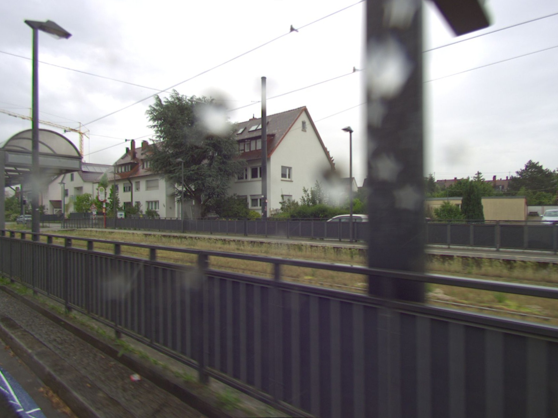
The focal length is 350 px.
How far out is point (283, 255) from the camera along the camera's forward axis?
1215 centimetres

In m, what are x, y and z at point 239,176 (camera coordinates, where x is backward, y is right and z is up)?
(-32.35, -3.66, 2.96)

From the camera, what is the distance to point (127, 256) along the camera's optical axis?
495 inches

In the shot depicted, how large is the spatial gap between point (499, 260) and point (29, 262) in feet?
32.1

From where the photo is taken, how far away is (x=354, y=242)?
13.7 meters

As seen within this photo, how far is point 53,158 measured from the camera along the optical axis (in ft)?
25.7

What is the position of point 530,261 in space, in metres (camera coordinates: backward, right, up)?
(-8.03, 5.83, -1.19)

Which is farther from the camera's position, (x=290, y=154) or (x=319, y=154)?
(x=319, y=154)

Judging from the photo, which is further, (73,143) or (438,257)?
(438,257)

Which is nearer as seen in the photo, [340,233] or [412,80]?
[412,80]

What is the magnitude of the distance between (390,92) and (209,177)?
97.3 feet

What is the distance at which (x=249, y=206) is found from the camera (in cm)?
3438

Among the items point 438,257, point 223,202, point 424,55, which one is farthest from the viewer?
point 223,202

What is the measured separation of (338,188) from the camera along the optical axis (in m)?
42.7

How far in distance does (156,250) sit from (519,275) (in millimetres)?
12034

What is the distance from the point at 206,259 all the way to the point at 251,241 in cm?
367

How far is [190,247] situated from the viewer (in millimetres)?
16084

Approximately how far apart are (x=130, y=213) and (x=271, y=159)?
24.6 m

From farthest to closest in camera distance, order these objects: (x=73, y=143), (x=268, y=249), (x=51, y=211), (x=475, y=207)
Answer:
(x=51, y=211), (x=475, y=207), (x=268, y=249), (x=73, y=143)

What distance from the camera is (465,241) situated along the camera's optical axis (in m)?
11.4

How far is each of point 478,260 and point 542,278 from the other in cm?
149

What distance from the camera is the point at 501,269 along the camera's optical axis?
27.3 ft

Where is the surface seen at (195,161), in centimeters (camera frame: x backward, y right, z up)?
(-3149, -760, 414)
